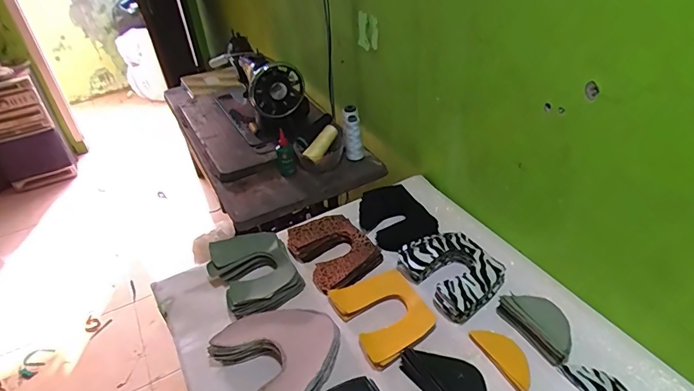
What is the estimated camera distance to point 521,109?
28.69 inches

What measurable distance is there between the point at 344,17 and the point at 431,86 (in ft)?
1.299

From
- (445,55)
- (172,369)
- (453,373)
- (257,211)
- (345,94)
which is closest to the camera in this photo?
(453,373)

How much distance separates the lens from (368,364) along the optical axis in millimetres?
672

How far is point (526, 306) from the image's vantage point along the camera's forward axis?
682mm

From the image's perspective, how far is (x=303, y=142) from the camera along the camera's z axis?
1116mm

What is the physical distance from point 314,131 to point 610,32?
2.288ft

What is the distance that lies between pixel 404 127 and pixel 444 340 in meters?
0.553

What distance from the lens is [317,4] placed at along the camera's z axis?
1.547m

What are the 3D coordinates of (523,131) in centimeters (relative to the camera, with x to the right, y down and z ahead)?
(29.5, -10.7, 74.1)

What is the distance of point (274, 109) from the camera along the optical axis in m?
1.114

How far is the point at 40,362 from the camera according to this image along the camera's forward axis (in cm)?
165.7

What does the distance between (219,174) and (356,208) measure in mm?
397

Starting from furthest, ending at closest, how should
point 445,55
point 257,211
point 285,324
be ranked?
point 257,211, point 445,55, point 285,324

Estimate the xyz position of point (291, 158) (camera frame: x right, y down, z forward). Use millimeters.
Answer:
(-136, -90, 1084)

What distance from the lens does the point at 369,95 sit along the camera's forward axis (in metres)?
1.179

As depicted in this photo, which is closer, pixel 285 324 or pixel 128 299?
pixel 285 324

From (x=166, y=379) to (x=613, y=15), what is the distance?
1622mm

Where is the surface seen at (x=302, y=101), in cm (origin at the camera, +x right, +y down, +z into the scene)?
(-11.5, -24.5, 115.8)

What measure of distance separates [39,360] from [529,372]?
5.871 feet

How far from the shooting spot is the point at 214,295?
31.67 inches

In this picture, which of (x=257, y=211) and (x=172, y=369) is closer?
(x=257, y=211)
